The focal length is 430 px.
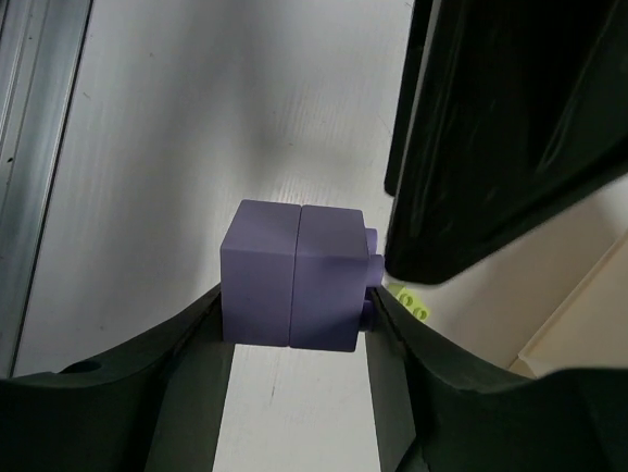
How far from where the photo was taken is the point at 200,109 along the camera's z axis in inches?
10.78

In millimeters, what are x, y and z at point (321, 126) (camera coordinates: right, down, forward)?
(5, -77, 301)

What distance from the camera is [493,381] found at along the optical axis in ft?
0.219

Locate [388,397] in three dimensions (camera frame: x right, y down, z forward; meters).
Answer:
(0.017, 0.037, 0.097)

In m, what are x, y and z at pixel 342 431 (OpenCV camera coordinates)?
(0.021, 0.145, 0.312)

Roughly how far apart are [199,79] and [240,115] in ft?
0.110

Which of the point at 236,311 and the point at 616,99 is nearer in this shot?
the point at 616,99

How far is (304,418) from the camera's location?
30.2 cm

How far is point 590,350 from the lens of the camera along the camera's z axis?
23.1cm

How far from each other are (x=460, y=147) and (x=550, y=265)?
1.151 ft

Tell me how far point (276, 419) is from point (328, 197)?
0.160 meters

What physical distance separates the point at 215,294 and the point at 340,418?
222 mm

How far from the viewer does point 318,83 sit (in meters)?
0.300

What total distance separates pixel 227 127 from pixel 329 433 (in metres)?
0.228

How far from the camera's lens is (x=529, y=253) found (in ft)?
1.201

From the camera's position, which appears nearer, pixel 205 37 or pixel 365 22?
pixel 205 37

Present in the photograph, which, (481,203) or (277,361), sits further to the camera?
(277,361)

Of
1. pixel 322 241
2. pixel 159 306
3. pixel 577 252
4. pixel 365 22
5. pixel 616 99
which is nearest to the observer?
pixel 616 99

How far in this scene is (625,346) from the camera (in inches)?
8.60

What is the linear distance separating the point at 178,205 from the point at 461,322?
23.6cm

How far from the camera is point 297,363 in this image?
0.981 ft

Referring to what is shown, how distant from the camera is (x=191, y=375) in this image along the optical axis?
91 mm

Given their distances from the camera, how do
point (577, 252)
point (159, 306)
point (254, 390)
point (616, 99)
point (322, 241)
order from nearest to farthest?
point (616, 99) < point (322, 241) < point (159, 306) < point (254, 390) < point (577, 252)
